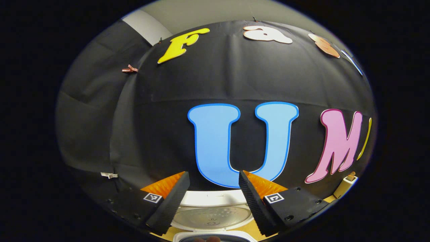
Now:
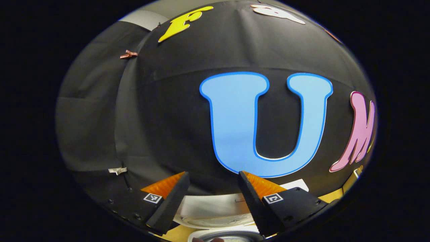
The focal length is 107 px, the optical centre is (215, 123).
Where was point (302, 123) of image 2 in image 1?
[269, 143]
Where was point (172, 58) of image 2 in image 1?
[167, 83]
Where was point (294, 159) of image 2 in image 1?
[263, 172]
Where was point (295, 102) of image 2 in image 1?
[261, 126]
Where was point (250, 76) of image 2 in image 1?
[225, 107]
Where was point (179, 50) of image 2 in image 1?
[174, 77]
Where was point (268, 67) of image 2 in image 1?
[241, 99]
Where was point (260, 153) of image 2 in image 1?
[234, 167]
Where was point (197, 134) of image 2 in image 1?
[183, 150]
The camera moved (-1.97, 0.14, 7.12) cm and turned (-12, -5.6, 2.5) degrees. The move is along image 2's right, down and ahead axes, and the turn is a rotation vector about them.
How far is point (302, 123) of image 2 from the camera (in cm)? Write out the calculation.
Same point in image 1: (269, 143)
Lens distortion: too large to triangulate
Depth by eye ≈ 17.7 cm
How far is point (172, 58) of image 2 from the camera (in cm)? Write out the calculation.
Same point in image 1: (167, 83)
Lens distortion: too large to triangulate
Depth by eye ≈ 28.8 cm
